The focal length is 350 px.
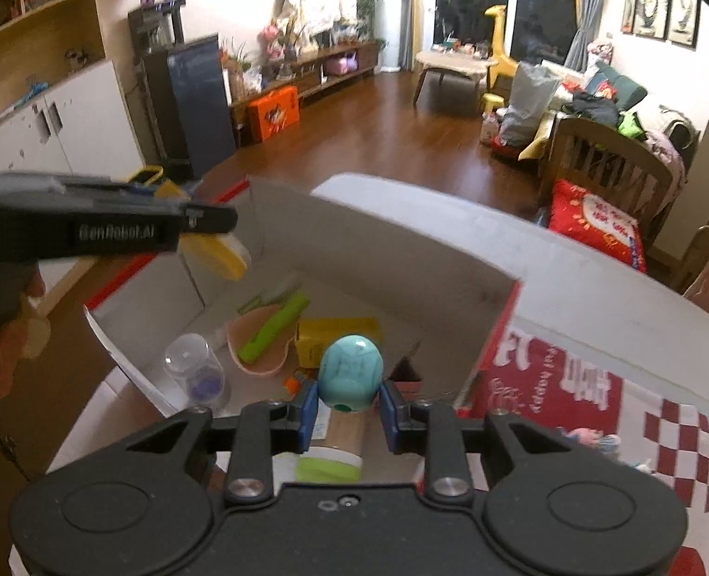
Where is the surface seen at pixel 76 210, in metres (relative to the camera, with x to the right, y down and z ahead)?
(-0.089, -0.026, 0.083)

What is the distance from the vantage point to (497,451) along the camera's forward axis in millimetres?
73

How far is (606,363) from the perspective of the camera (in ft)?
0.980

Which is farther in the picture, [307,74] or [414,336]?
[307,74]

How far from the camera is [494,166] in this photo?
2.084 m

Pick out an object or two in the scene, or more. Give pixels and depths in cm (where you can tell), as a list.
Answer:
- clear jar (195,367)
- turquoise egg-shaped toy (351,376): 12.3 cm
- green marker (274,334): 30.1 cm
- box (404,250): 28.3 cm
- yellow dispenser (218,255): 19.1 cm
- yellow carton (332,335)

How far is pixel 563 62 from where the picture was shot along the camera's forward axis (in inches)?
121.87

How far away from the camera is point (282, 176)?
193.7 cm

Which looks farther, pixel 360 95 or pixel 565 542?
pixel 360 95

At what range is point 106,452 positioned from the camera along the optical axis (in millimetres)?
54

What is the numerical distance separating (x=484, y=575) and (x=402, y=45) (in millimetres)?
4854

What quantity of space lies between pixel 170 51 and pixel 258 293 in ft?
6.133

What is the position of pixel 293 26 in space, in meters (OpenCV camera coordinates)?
(-0.515, -2.296, 2.367)

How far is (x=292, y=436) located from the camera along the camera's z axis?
9.0cm

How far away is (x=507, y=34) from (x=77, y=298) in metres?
4.955

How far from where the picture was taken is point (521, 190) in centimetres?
188.6

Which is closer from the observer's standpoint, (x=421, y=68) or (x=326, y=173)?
(x=326, y=173)

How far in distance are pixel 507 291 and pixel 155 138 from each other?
7.138 feet
